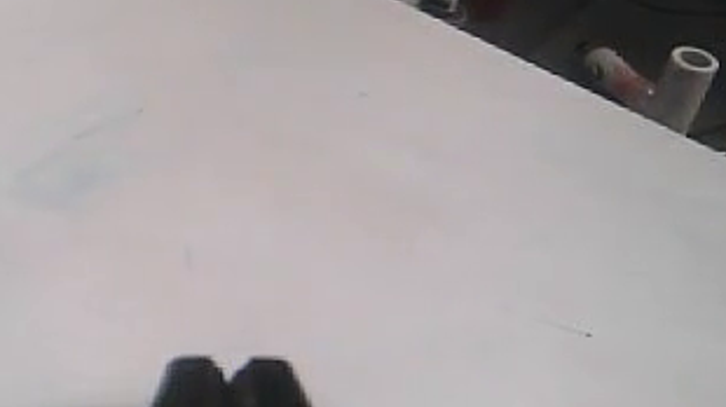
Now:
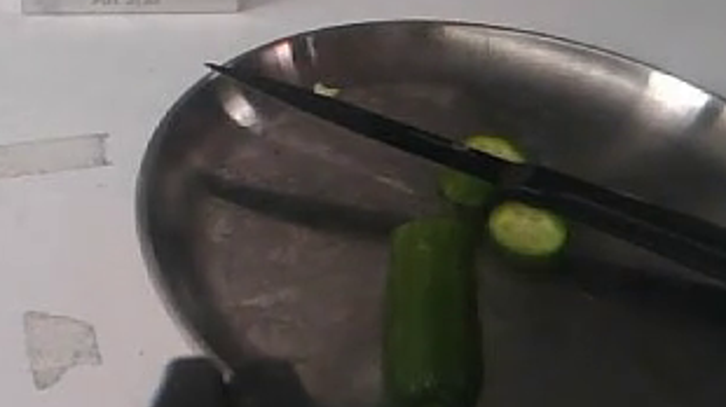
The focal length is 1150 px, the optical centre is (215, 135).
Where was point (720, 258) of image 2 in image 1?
out of view
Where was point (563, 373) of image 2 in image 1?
out of view
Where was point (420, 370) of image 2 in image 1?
out of view
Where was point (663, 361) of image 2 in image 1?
out of view
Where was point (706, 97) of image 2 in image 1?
out of view
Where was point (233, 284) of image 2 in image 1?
out of view
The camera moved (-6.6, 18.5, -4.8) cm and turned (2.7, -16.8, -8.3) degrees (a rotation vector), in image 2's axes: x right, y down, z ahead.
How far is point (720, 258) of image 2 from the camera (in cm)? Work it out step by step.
In image 1: out of view, so can't triangulate
Depth by eye ≈ 37.4 cm
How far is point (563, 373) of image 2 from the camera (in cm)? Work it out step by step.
In image 1: out of view, so can't triangulate
Depth by eye ≈ 34.8 cm
